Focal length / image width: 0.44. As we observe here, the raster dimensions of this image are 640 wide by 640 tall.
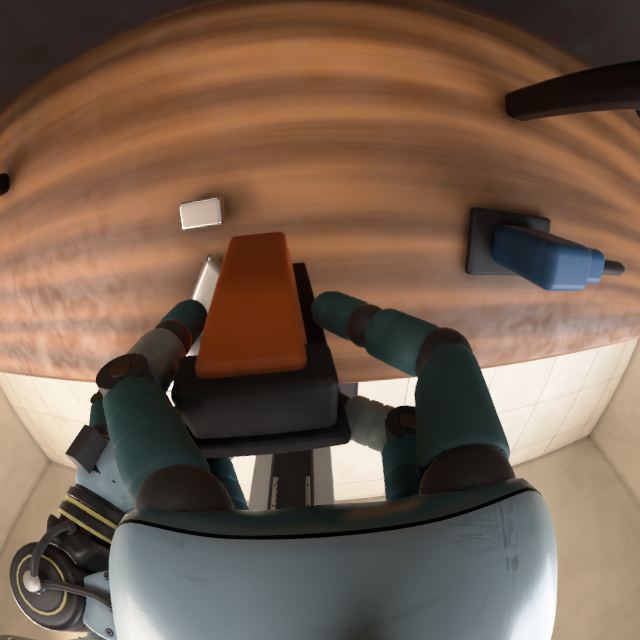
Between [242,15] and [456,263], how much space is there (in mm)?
284

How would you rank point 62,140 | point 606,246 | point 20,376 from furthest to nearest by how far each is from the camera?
1. point 20,376
2. point 606,246
3. point 62,140

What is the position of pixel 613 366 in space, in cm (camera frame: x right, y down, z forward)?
(235.3, 37.3, 138.2)

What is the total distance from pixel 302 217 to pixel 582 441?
127.85 inches

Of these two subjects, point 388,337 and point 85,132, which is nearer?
point 388,337

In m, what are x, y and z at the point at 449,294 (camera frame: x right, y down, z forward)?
(0.118, -0.023, 0.240)

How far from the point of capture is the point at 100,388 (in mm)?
59

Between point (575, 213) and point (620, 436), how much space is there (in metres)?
2.937

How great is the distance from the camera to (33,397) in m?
1.331

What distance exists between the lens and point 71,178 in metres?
0.173

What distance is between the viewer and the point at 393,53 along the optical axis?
0.147m

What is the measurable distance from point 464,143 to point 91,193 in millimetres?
330

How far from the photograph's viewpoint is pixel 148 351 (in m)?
0.076

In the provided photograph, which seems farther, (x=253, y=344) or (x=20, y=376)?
(x=20, y=376)

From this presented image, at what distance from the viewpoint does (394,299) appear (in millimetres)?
241

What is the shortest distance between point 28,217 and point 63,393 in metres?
1.869

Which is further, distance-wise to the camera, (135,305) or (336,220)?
(135,305)

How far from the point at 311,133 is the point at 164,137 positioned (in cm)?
11.9

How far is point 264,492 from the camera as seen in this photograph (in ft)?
1.993

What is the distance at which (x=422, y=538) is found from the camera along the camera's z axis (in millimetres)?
26

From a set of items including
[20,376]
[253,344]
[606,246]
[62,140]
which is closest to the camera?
[253,344]

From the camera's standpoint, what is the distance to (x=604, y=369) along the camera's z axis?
4.531 feet

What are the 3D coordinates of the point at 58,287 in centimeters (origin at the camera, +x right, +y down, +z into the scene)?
(-29.0, -3.6, 22.0)
